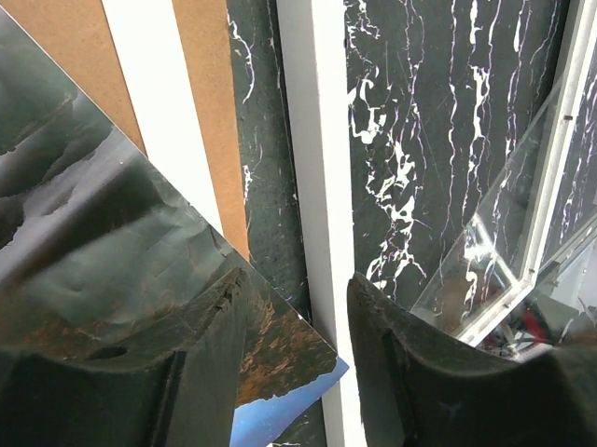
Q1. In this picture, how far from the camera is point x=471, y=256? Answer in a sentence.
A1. Its depth is about 16.4 inches.

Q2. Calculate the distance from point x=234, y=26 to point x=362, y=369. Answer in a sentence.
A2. It comes to 5.8 inches.

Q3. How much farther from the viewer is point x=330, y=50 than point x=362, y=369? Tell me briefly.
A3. 2.6 inches more distance.

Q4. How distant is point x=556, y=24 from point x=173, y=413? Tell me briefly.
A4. Best guess: 17.7 inches.

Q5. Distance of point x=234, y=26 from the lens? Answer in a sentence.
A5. I'd estimate 6.9 inches.

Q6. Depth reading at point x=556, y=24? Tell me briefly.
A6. About 14.4 inches.

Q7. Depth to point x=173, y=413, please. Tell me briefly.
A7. Approximately 2.6 inches.

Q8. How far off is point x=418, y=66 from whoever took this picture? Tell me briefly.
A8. 10.3 inches from the camera.

